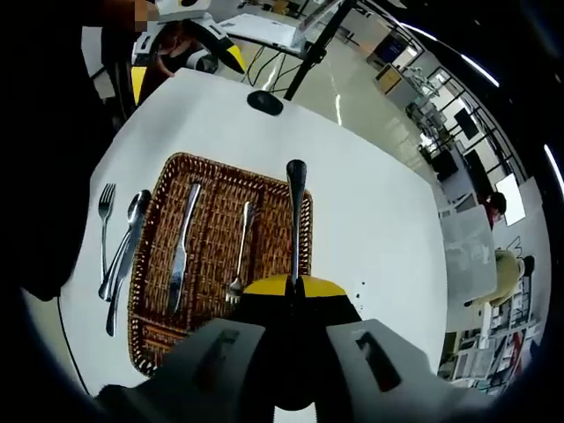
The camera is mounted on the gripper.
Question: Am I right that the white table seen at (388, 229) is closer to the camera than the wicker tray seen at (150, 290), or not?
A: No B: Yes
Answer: A

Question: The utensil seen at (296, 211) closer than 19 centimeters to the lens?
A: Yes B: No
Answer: A

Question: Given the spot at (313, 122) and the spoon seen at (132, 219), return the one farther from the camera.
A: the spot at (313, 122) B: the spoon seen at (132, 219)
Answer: A

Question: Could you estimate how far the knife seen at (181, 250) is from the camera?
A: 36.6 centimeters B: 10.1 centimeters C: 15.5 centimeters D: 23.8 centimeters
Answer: D

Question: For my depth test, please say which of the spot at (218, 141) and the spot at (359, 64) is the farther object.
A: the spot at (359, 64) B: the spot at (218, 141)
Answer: A

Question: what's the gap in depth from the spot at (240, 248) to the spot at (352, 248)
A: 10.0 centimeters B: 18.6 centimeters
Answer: A

